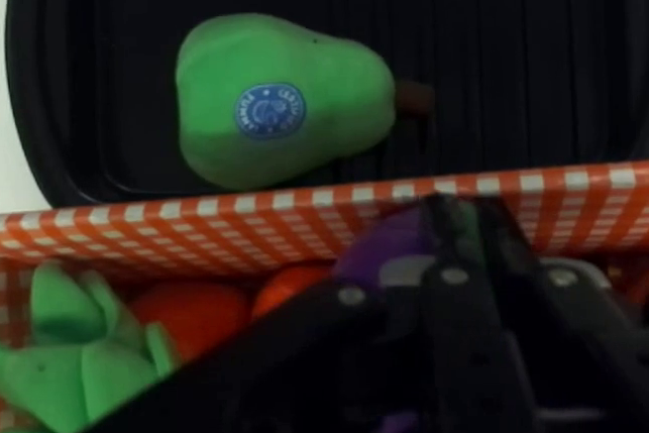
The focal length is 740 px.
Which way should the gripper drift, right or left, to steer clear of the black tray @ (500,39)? Left.
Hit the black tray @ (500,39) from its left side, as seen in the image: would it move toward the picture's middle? No.
